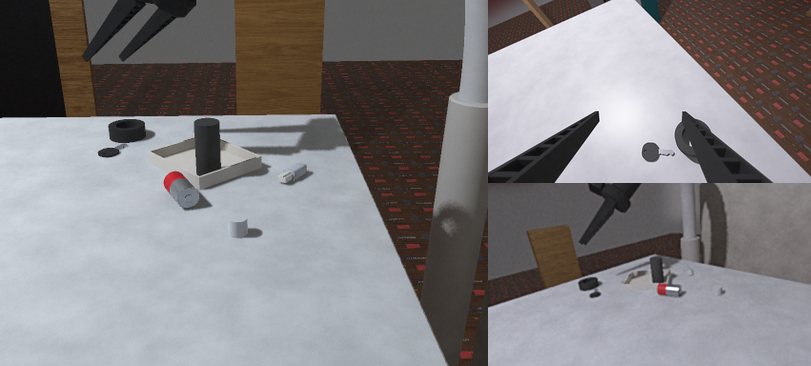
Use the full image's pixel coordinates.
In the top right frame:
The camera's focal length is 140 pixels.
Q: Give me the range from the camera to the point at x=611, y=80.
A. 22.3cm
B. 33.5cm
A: B. 33.5cm
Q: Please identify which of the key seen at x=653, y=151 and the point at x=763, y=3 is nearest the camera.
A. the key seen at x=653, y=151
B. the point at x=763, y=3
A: A. the key seen at x=653, y=151
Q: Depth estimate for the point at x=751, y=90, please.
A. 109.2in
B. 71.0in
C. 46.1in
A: C. 46.1in
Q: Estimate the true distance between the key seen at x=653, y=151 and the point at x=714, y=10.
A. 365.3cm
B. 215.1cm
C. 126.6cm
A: B. 215.1cm
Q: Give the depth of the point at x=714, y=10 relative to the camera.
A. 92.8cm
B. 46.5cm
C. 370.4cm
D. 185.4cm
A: D. 185.4cm
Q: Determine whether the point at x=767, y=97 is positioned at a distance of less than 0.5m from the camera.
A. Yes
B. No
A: B. No
